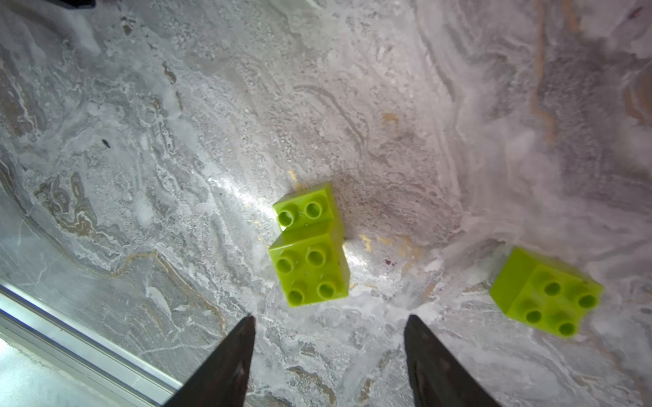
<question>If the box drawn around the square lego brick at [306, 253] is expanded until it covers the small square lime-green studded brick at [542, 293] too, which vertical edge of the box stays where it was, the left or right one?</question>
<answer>left</answer>
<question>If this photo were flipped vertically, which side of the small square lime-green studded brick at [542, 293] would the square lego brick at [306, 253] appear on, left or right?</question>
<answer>left</answer>
